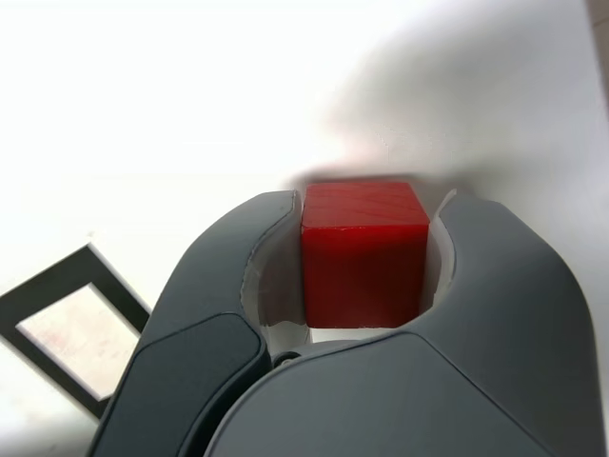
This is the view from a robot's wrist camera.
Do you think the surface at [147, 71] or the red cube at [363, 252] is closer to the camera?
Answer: The red cube at [363, 252] is in front.
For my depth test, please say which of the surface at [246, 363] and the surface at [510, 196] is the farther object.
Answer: Probably the surface at [510, 196].
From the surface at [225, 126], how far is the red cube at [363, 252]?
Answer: Approximately 8.4 cm.
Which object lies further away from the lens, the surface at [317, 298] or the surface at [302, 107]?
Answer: Farther: the surface at [302, 107]
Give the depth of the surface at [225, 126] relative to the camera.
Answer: I'd estimate 15.6 cm.
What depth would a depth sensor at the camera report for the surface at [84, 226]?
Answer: Approximately 18.3 cm.
